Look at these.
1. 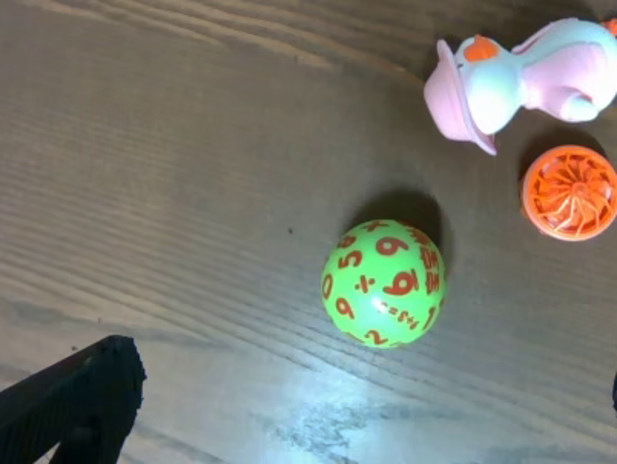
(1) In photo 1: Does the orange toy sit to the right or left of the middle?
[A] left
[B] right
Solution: [B] right
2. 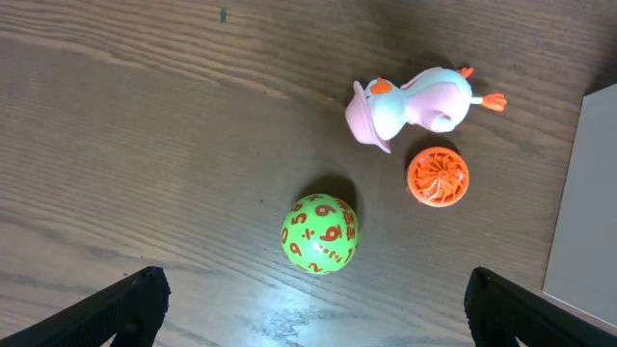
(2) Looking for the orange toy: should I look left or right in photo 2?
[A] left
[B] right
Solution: [B] right
